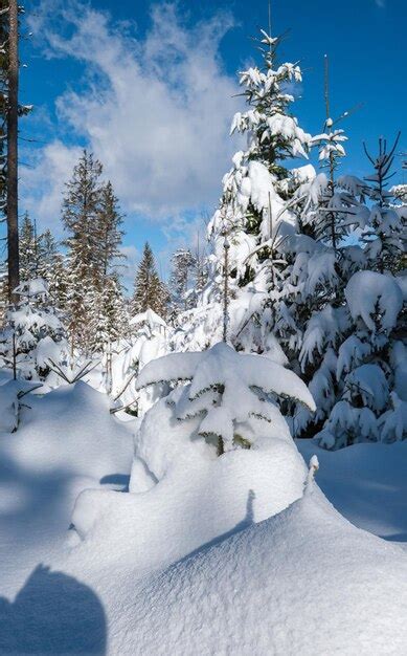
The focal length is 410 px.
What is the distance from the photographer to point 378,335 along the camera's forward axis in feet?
18.5

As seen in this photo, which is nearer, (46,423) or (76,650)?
(76,650)

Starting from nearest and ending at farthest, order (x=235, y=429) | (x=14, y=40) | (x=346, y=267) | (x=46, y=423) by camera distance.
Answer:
(x=235, y=429) → (x=46, y=423) → (x=346, y=267) → (x=14, y=40)

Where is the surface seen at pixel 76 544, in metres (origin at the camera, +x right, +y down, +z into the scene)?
(-0.82, 1.40, 2.62)

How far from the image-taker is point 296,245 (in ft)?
22.4

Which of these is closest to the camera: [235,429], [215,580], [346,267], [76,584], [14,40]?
[215,580]

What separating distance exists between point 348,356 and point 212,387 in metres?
3.37

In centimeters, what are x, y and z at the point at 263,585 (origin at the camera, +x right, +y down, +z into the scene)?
(20, 88, 139)

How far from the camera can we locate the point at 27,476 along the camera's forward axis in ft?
13.8

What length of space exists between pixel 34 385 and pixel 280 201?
5.59m

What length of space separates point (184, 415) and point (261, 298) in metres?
4.13

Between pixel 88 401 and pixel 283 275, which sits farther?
pixel 283 275

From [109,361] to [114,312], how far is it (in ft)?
45.3

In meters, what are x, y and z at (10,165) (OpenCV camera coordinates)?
(-4.69, -3.96, 9.88)

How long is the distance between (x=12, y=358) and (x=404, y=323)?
8.09 meters

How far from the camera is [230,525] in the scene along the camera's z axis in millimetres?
2248

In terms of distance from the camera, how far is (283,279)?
6.96 m

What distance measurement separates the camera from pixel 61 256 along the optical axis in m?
31.4

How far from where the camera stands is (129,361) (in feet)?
34.7

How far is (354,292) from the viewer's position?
5.43 m

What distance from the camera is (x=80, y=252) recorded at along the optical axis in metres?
29.5

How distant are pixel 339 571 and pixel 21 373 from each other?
28.3 feet

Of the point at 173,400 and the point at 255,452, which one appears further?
the point at 173,400
